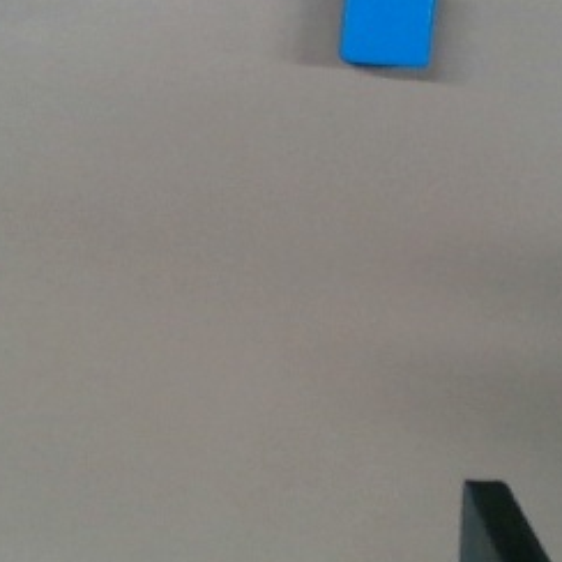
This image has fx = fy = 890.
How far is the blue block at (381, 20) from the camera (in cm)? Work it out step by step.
Physical size ≈ 4.9 cm
Endpoints: (344, 17), (432, 25)
Size in pixels = √((432 − 344)² + (25 − 17)²) = 88 px
Depth = focal length × physical size / size in pixels = 890 × 4.9 / 88 = 49.6 cm
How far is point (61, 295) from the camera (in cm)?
58.7
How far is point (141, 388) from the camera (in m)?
0.594
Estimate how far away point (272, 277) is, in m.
0.576
